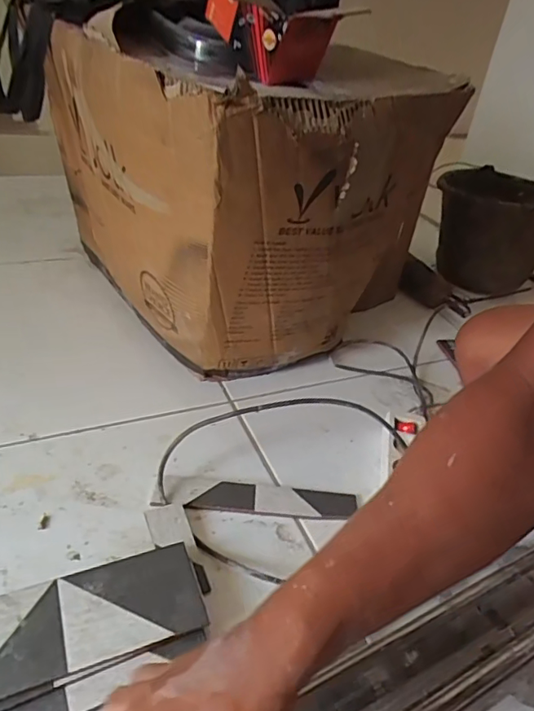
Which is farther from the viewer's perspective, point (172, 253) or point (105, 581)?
point (172, 253)

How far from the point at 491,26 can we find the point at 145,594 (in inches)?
47.23

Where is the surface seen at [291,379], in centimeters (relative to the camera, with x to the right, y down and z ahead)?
(3.9, 3.9, 84.9)

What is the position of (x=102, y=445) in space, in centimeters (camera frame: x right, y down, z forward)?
(-21.4, 11.7, 69.0)

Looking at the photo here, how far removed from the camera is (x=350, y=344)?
936mm

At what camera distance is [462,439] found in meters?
0.32

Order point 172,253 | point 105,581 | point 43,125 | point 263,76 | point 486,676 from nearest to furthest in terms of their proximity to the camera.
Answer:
point 486,676, point 105,581, point 263,76, point 172,253, point 43,125

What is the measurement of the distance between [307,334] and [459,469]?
1.638 ft

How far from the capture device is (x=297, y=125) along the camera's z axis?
1.740 feet

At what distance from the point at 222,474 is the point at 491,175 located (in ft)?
3.33

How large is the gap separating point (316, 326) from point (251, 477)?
257mm

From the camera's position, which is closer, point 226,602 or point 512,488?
point 512,488

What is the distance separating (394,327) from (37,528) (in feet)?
2.47

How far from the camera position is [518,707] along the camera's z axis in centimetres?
48.3

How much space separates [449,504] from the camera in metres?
0.31

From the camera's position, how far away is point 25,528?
1.904 ft

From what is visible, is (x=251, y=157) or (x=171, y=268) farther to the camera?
(x=171, y=268)

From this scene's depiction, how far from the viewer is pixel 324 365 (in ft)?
2.91

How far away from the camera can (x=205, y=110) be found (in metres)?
0.51

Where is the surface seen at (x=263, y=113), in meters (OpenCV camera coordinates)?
(-0.003, -0.227, 0.501)

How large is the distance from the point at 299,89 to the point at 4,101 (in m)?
0.50

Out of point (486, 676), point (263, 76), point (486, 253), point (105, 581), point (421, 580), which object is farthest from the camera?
point (486, 253)

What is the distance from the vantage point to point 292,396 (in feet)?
2.72
